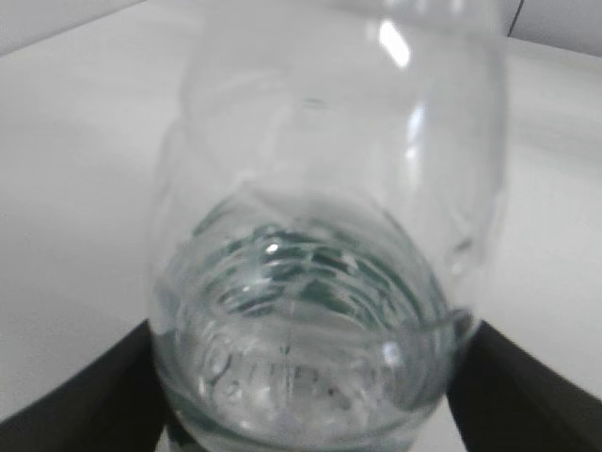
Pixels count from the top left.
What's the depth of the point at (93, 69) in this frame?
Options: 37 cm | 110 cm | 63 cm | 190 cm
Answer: 37 cm
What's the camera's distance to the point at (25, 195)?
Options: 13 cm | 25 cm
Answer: 25 cm
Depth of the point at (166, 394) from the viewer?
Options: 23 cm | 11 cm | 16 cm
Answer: 11 cm
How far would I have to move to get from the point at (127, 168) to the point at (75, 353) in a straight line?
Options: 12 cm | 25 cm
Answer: 12 cm
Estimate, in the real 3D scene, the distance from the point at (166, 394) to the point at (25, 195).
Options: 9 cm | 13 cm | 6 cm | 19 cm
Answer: 19 cm
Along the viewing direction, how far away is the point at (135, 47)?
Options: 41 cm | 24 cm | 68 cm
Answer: 41 cm
